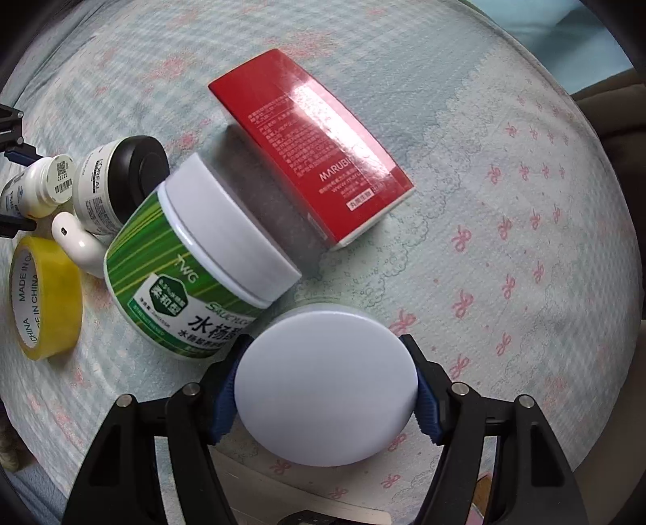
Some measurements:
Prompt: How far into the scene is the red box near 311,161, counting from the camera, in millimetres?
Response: That's 89 mm.

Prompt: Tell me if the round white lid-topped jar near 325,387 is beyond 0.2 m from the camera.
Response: no

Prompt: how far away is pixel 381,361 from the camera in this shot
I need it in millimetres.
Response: Maybe 81 mm.

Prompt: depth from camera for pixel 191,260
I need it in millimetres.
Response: About 64 mm.

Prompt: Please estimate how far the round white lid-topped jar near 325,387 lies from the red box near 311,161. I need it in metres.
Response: approx 0.084 m

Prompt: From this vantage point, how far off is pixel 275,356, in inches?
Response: Maybe 3.2 in.

